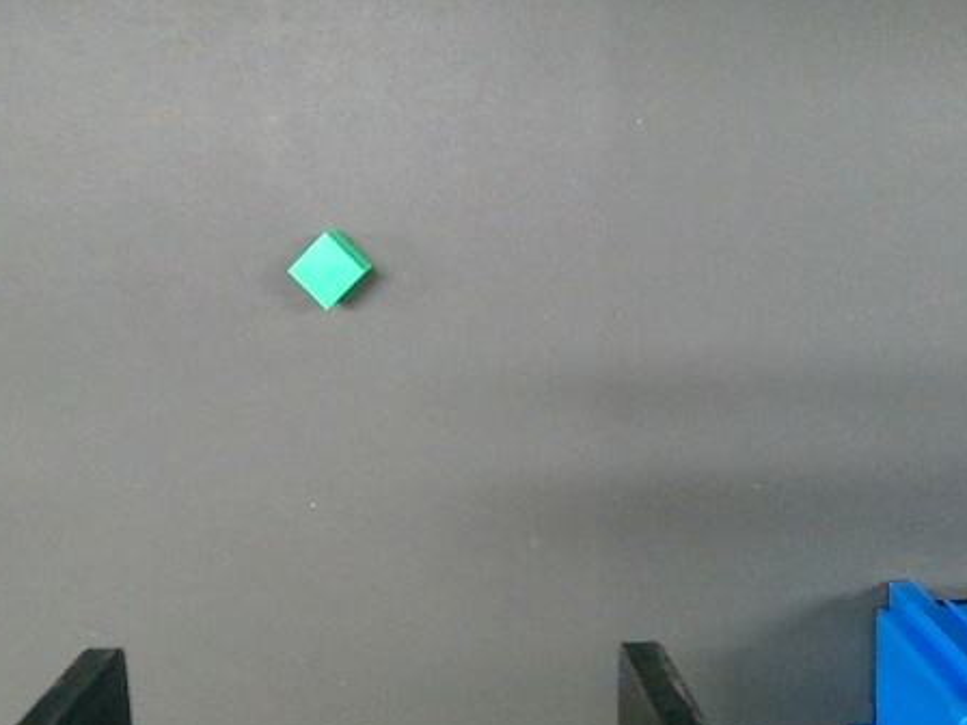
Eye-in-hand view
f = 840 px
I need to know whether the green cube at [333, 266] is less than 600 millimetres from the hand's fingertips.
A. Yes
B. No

A.

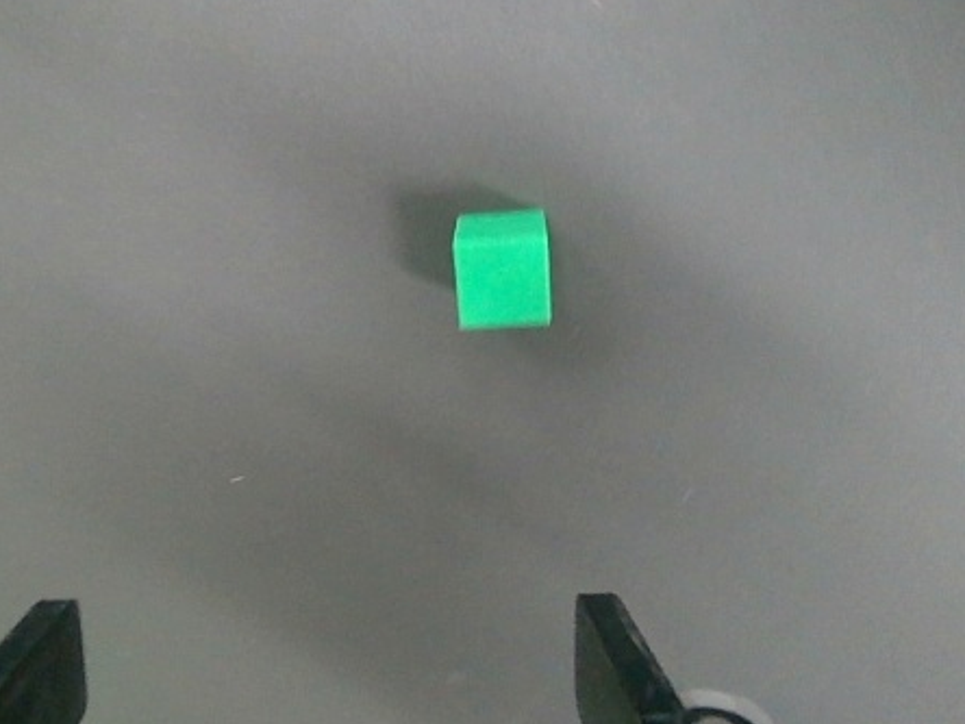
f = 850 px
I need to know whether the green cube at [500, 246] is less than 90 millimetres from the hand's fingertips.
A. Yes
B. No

B.

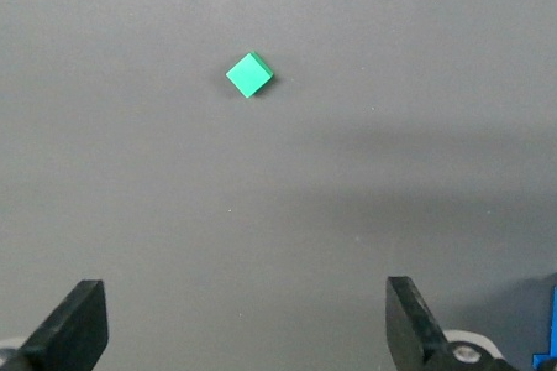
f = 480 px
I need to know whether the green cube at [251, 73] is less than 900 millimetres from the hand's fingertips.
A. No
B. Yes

B.

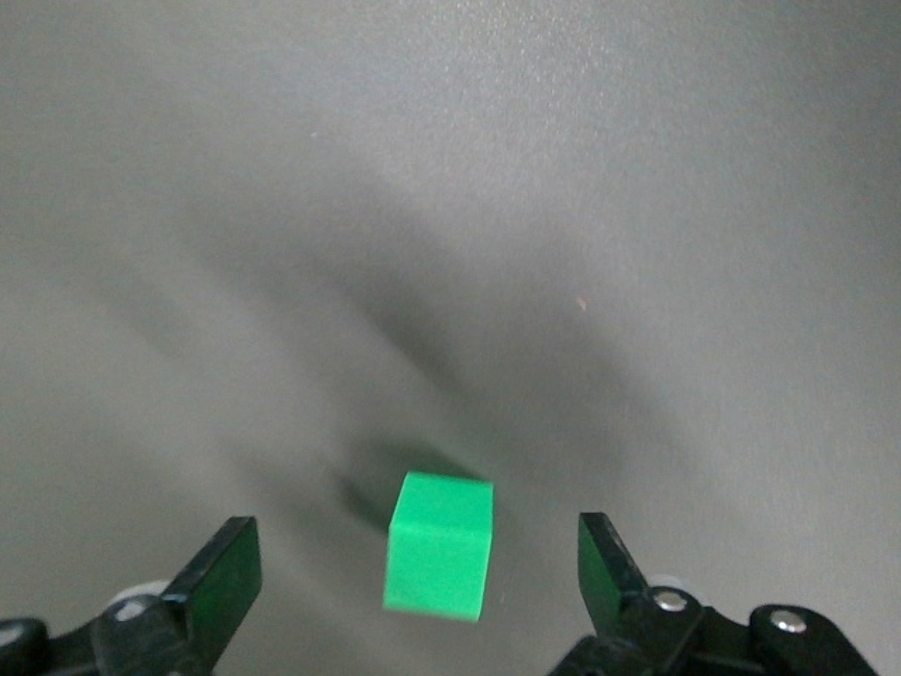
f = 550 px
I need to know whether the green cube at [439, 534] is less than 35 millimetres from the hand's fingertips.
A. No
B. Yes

B.

